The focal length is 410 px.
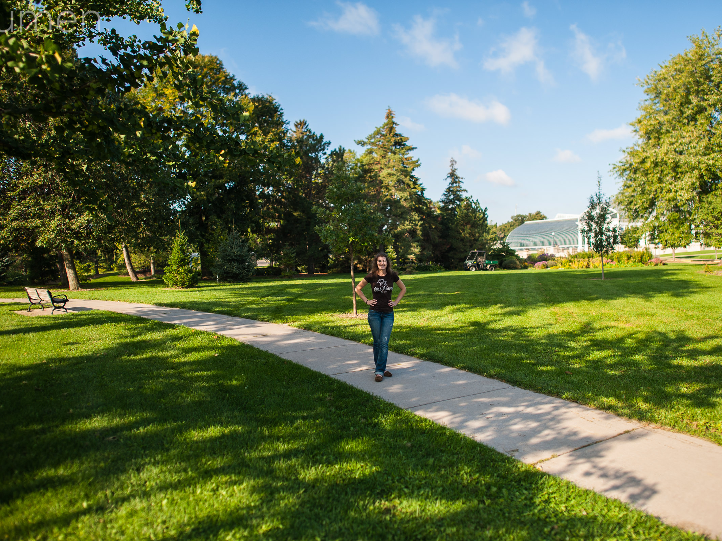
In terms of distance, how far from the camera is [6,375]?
5657mm

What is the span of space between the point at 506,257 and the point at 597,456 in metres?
44.5

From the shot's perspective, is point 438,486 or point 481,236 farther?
point 481,236

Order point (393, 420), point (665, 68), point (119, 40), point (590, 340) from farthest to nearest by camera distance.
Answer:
point (665, 68) > point (590, 340) > point (119, 40) > point (393, 420)

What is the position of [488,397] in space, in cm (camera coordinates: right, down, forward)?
(157, 155, 496)

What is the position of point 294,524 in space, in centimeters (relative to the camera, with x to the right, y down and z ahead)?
(-42, 163, 265)

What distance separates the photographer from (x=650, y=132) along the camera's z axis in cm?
2834

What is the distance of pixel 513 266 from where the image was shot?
146ft

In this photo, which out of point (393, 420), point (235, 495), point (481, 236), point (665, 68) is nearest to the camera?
point (235, 495)

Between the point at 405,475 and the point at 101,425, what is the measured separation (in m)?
2.97

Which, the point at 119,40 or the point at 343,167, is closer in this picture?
the point at 119,40

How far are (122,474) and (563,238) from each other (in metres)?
74.1

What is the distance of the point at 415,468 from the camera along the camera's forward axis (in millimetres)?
3301

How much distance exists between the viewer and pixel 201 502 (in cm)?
286

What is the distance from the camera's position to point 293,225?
140 feet

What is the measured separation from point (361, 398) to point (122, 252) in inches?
1952

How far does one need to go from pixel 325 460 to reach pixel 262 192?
39.0 meters

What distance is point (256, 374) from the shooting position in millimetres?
5815

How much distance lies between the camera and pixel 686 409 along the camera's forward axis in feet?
14.2

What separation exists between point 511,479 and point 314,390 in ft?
8.80

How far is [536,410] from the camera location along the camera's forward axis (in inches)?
178

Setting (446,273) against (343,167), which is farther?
(446,273)

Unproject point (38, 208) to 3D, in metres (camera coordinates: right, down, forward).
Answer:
(-15.59, -3.03, 20.55)
